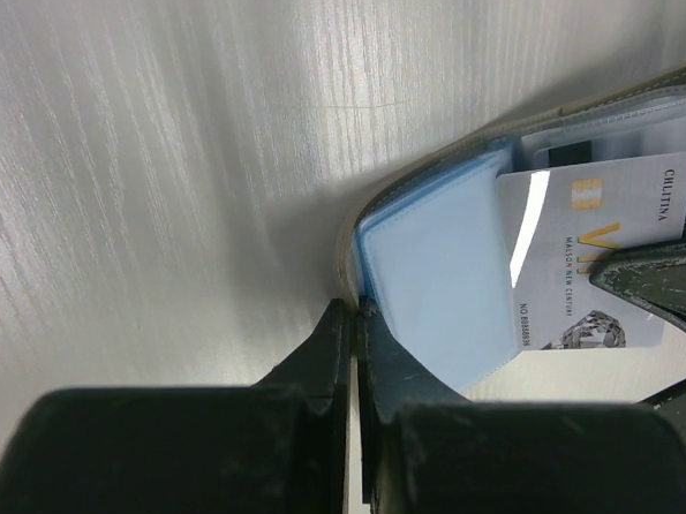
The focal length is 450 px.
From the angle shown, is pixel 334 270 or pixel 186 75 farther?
pixel 334 270

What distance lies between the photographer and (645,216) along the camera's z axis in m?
0.141

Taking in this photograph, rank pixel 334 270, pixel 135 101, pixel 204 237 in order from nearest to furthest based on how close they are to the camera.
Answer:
pixel 135 101, pixel 204 237, pixel 334 270

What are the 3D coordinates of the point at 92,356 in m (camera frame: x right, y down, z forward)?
(-0.071, 0.028, 0.129)

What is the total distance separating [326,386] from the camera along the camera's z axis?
0.078 metres

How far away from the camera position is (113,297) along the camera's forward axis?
0.124 meters

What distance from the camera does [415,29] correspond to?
124mm

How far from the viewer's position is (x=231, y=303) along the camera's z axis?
139mm

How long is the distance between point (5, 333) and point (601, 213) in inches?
6.98

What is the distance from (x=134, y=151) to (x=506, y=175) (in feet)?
0.357

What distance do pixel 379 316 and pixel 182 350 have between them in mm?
63

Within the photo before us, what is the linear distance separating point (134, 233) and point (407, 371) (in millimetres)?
80

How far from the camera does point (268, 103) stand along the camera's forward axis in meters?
0.117

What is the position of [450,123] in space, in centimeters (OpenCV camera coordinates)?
(3.4, -4.2, 14.1)

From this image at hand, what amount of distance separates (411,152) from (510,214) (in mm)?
41

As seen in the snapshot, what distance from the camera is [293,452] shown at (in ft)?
0.119

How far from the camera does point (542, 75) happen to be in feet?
0.479

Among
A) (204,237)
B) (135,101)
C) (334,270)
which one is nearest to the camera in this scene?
(135,101)

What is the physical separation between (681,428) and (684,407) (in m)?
0.026

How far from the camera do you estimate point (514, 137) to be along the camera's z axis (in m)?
0.142

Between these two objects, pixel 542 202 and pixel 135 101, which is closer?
pixel 135 101

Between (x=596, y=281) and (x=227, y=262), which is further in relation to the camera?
(x=596, y=281)

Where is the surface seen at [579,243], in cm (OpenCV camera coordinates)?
(8.1, -0.5, 15.2)
